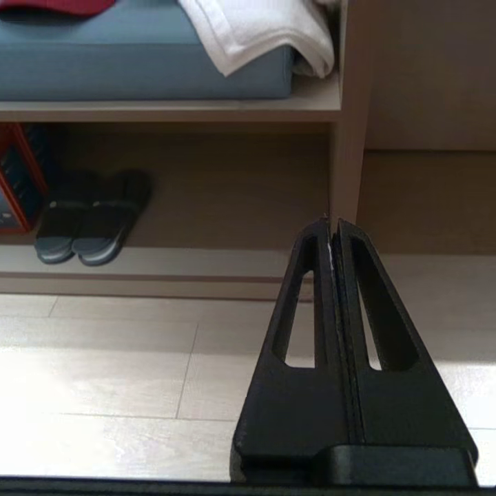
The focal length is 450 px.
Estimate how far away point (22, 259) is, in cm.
90.8
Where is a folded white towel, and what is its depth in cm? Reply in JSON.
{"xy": [256, 34], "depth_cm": 56.2}
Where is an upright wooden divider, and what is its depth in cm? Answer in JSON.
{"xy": [347, 125], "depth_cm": 62.4}
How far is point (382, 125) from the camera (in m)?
1.20
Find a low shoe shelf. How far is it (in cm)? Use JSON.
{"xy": [181, 266], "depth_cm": 89.5}
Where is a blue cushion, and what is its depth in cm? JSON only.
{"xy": [57, 63], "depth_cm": 60.2}
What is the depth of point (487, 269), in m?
0.96
